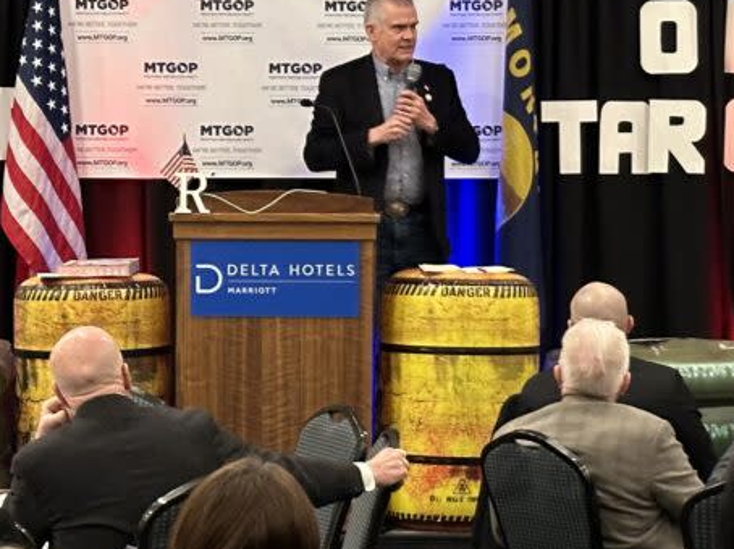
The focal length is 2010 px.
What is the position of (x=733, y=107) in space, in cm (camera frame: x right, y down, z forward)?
(161, -74, 884)

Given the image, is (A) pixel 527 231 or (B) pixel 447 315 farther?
(A) pixel 527 231

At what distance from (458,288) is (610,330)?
1.95 metres

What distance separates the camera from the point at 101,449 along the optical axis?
15.0ft

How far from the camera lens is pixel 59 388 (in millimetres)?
4895

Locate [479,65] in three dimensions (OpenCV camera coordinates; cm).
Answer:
(49, -91, 869)

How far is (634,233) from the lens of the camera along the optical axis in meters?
8.88

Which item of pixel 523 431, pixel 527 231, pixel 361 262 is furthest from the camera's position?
pixel 527 231

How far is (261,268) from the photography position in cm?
703

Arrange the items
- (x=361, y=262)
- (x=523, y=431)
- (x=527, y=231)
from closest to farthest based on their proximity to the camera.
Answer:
(x=523, y=431), (x=361, y=262), (x=527, y=231)

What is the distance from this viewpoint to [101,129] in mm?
8773

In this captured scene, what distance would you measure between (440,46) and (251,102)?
856 mm

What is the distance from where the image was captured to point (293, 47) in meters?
8.70

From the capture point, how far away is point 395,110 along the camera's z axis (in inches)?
309

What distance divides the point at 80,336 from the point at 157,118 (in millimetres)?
4066

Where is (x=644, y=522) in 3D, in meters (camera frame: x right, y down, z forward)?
(0.71, 0.64, 5.15)

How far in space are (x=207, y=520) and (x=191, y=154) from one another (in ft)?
19.3

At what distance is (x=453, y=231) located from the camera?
29.5 feet

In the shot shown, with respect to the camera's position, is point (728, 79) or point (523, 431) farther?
point (728, 79)

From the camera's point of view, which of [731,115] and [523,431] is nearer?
[523,431]

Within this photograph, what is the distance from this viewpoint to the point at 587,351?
5.22 meters

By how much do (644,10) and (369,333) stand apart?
2.58 m

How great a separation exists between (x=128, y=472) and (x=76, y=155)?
4398 mm
